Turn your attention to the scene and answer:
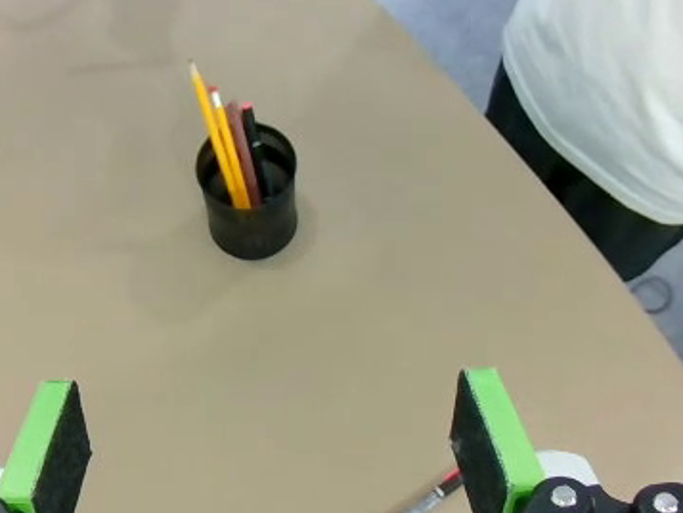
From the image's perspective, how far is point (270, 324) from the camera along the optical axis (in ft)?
1.96

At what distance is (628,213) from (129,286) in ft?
1.88

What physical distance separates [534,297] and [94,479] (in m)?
0.41

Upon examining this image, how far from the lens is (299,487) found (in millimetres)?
541

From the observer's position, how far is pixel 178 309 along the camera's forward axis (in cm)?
59.8

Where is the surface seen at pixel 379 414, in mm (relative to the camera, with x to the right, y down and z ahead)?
(33, 131, 570)

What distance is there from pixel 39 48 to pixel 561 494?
768 millimetres

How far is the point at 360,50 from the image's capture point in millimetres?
725

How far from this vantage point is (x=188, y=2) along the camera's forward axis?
74.8 cm

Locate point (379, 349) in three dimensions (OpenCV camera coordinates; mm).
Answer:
(33, 79, 592)

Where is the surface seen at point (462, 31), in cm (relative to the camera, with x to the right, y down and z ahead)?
(37.1, -66.3, 198.7)

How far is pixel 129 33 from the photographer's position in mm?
725

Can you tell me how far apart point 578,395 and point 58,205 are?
1.686ft

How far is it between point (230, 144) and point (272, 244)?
3.93 inches

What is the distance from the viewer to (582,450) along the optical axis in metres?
0.56

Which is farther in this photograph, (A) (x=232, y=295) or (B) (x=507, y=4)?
(B) (x=507, y=4)

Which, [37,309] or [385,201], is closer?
[37,309]

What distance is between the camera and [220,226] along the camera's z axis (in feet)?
1.91

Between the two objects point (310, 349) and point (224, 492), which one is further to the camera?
point (310, 349)

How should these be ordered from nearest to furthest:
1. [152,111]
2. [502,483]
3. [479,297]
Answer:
[502,483] → [479,297] → [152,111]

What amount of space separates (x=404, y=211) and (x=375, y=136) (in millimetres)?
87

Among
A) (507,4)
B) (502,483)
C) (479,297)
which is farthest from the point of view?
(507,4)

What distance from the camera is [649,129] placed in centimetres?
66.2
